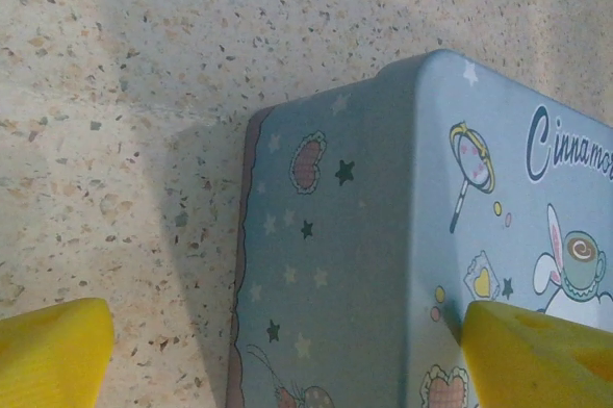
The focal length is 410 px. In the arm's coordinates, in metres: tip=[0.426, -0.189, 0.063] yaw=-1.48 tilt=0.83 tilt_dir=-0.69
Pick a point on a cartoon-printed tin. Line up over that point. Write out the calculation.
Cartoon-printed tin: at (417, 190)
Spot straight below the gripper: (192, 284)
Offset right in the picture ≈ 0.015 m
Offset up in the picture ≈ 0.030 m
Picture right, in the arm's axes = (cos(yaw), sin(yaw)) = (cos(-1.48), sin(-1.48)) = (0.091, -0.996)
Picture up, in the arm's axes = (-sin(yaw), cos(yaw)) = (0.996, 0.091)
Move = offset right × picture right + offset up × picture up = 0.015 × (0.091, -0.996) + 0.030 × (0.996, 0.091) = (0.031, -0.012) m
Target = tip + move = (0.426, -0.189) + (0.031, -0.012) = (0.457, -0.201) m
Distance to move = √(0.031² + (-0.012)²) = 0.033 m
Lined up before the move (within 0.02 m)? 0.033 ≥ 0.02, so no
